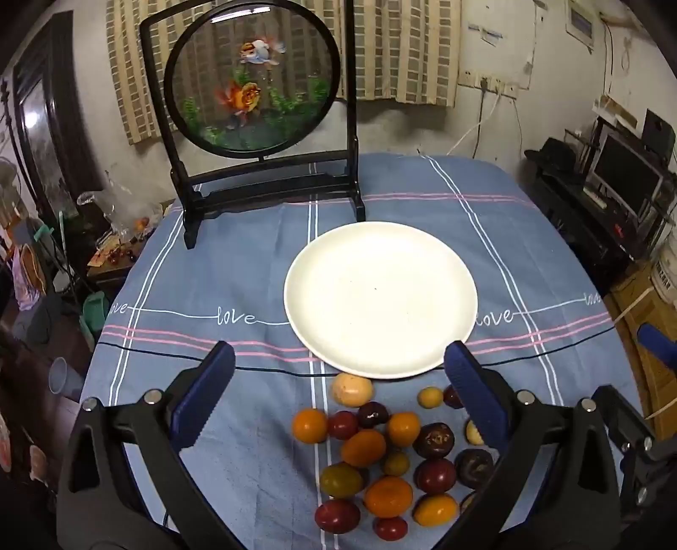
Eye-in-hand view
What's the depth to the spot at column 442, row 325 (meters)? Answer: ~0.312 m
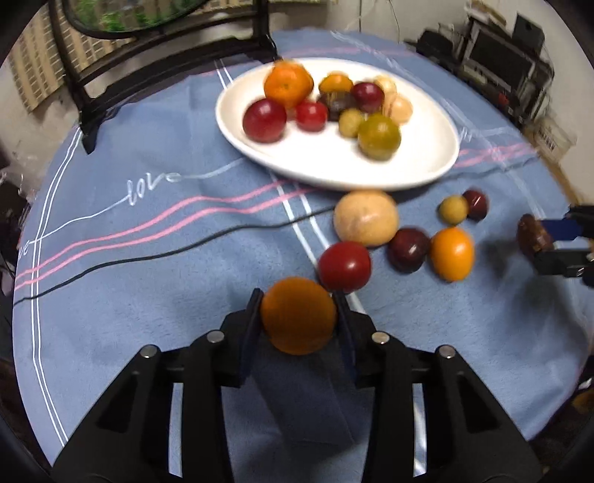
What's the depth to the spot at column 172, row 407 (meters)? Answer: ~0.097 m
